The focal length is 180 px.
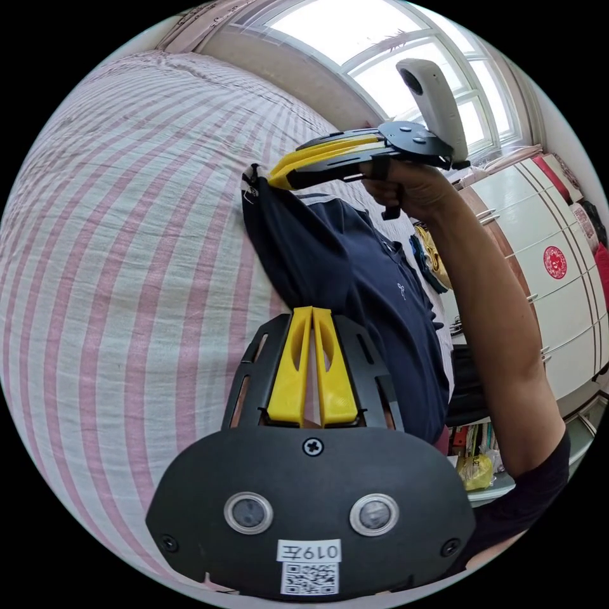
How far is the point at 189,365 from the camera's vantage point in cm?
9.2

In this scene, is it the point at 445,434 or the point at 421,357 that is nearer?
the point at 421,357

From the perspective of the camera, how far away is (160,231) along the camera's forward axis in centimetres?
9.4

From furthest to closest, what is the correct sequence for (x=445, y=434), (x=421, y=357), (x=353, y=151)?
(x=445, y=434) → (x=421, y=357) → (x=353, y=151)

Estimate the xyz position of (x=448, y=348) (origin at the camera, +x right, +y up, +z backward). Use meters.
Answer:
(0.655, -0.180, -0.674)

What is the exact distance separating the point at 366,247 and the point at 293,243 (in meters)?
0.184

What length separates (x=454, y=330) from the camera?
1203mm

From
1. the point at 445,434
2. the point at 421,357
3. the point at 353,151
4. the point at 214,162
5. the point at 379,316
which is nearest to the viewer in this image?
the point at 353,151

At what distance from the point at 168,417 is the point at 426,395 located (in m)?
0.414

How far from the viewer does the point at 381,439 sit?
4.6 centimetres

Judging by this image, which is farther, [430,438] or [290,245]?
[430,438]

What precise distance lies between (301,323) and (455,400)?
164.6 cm

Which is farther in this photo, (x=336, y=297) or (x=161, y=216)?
(x=336, y=297)

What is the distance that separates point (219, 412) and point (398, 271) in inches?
16.98

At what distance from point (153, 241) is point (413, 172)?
234mm

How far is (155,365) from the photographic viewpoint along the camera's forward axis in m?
0.078

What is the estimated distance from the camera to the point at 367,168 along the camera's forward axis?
130 mm

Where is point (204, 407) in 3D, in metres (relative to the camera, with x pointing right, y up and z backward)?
(-0.063, -0.059, -0.089)

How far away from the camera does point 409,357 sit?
29.3 cm

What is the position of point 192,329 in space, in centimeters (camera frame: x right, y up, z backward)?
(-7.3, -1.2, -10.0)

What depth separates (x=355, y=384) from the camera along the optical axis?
7.1 cm

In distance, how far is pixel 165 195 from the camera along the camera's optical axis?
99 millimetres

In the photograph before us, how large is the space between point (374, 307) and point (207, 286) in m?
0.216
